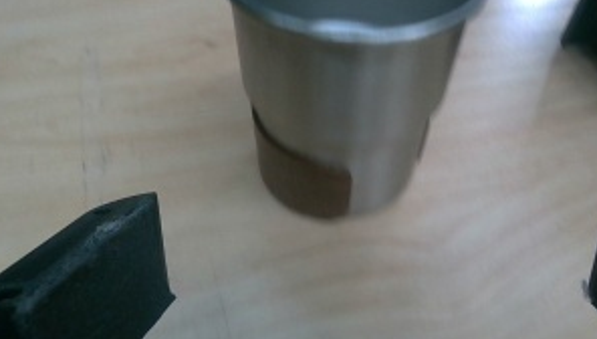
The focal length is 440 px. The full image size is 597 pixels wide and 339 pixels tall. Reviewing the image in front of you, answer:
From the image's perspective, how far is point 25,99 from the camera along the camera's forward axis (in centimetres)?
22.6

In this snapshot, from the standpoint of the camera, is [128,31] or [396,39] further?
[128,31]

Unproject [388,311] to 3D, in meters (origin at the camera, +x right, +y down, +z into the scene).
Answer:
(0.032, 0.051, 0.152)

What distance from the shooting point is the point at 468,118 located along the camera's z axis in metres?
0.212

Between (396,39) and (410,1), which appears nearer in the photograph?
(396,39)

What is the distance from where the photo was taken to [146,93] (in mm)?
228

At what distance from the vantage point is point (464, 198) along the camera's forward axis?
180 millimetres

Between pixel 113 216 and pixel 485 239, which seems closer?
pixel 113 216

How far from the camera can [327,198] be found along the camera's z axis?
167mm

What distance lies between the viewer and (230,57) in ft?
0.808

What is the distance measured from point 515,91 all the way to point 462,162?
6.3 centimetres

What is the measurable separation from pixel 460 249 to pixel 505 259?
18mm

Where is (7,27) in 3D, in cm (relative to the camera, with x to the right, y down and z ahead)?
(-16.4, -8.0, 26.7)

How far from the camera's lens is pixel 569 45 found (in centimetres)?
24.9

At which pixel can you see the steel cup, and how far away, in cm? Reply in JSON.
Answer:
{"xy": [349, 77], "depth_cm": 12.0}

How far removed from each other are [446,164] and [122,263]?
6.05 inches

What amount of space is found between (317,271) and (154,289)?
0.088 m

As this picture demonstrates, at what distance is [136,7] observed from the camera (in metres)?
0.281
